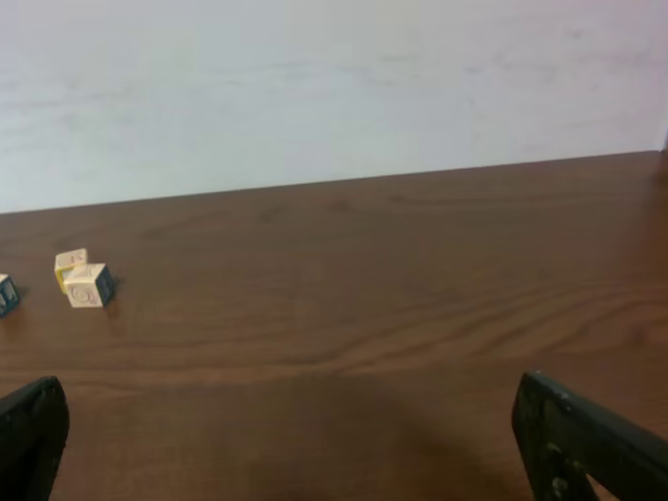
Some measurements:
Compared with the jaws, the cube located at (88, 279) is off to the left.
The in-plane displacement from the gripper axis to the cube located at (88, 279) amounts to 17.4 cm to the left and 12.0 cm down.
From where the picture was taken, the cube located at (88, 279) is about 40.1 cm away.
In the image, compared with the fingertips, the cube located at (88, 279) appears higher.
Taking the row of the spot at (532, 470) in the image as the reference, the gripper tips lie above it.
